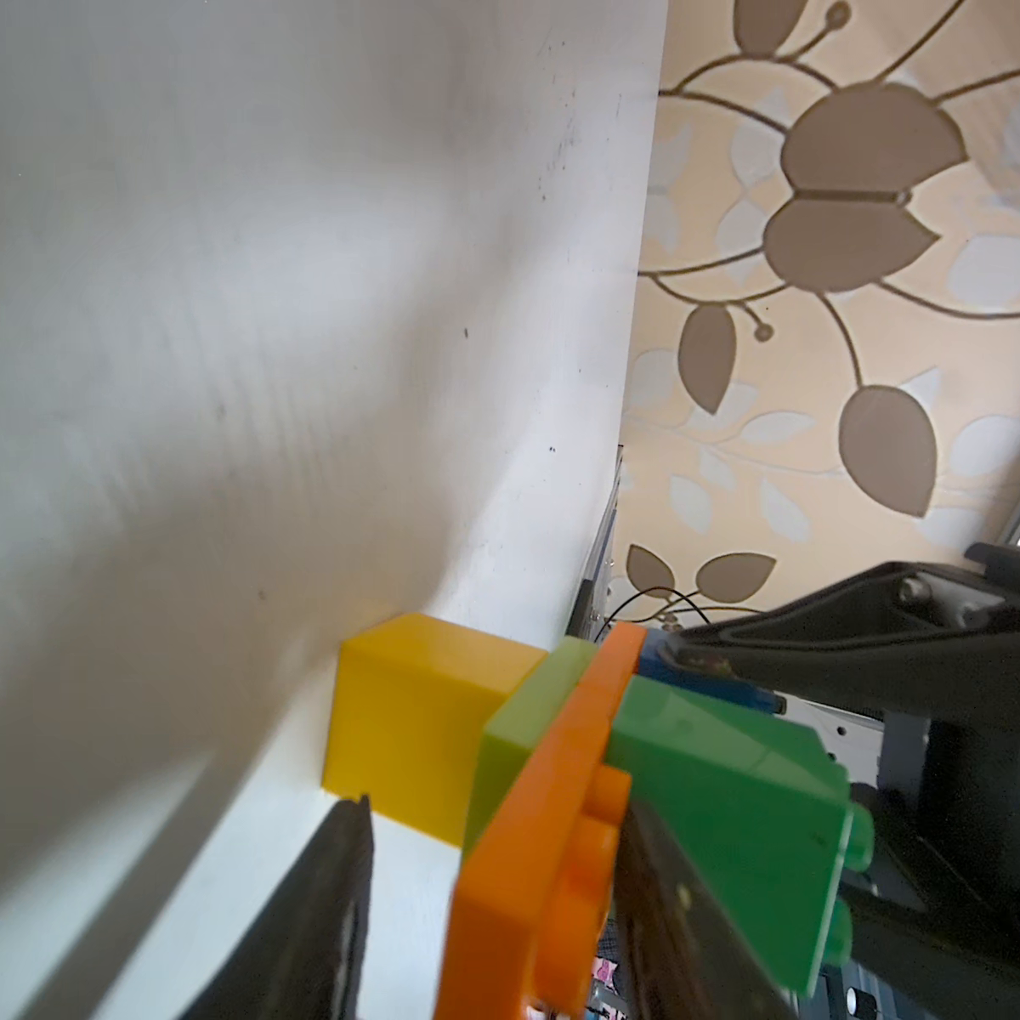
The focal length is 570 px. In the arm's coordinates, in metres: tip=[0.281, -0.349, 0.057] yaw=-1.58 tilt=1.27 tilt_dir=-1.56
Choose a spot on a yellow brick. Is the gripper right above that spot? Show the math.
Yellow brick: pixel (413, 725)
Spot straight below the gripper: (466, 821)
Error right in the picture ~ 0.017 m, ignoring height (the point only appears left of the landing spot because of the viewpoint)
Error up in the picture ~ -0.001 m
Picture right, in the arm's axes = (cos(yaw), sin(yaw)) = (cos(-1.58), sin(-1.58)) = (-0.009, -1.000)
Picture up, in the arm's axes = (-sin(yaw), cos(yaw)) = (1.000, -0.009)
Move = error right * picture right + error up * picture up = 0.017 * (-0.009, -1.000) + (-0.001) * (1.000, -0.009) = (-0.001, -0.017) m
Goal = tip + move = (0.281, -0.349) + (-0.001, -0.017) = (0.280, -0.366) m
Length of the move = sqrt((-0.001)**2 + (-0.017)**2) = 0.017 m
Lined up (within 0.02 m)? 0.017 < 0.02, so yes
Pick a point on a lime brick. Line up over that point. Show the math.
Lime brick: pixel (528, 705)
Spot straight below the gripper: (466, 821)
Error right in the picture ~ 0.021 m
Error up in the picture ~ 0.008 m
Picture right, in the arm's axes = (cos(yaw), sin(yaw)) = (cos(-1.58), sin(-1.58)) = (-0.009, -1.000)
Picture up, in the arm's axes = (-sin(yaw), cos(yaw)) = (1.000, -0.009)
Move = error right * picture right + error up * picture up = 0.021 * (-0.009, -1.000) + 0.008 * (1.000, -0.009) = (0.008, -0.021) m
Goal = tip + move = (0.281, -0.349) + (0.008, -0.021) = (0.289, -0.370) m
Length of the move = sqrt(0.008**2 + (-0.021)**2) = 0.022 m
Lined up to begin with (within 0.02 m)? 0.022 >= 0.02, so no
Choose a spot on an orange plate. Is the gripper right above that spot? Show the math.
Orange plate: pixel (518, 882)
Spot straight below the gripper: (466, 821)
Error right in the picture ~ -0.018 m, ignoring height (the point only appears right of the landing spot because of the viewpoint)
Error up in the picture ~ 0.019 m, ignoring height (the point only appears below the landing spot because of the viewpoint)
Picture right, in the arm's axes = (cos(yaw), sin(yaw)) = (cos(-1.58), sin(-1.58)) = (-0.009, -1.000)
Picture up, in the arm's axes = (-sin(yaw), cos(yaw)) = (1.000, -0.009)
Move = error right * picture right + error up * picture up = -0.018 * (-0.009, -1.000) + 0.019 * (1.000, -0.009) = (0.019, 0.018) m
Goal = tip + move = (0.281, -0.349) + (0.019, 0.018) = (0.300, -0.331) m
Length of the move = sqrt(0.019**2 + 0.018**2) = 0.026 m
Lined up (within 0.02 m)? 0.026 >= 0.02, so no
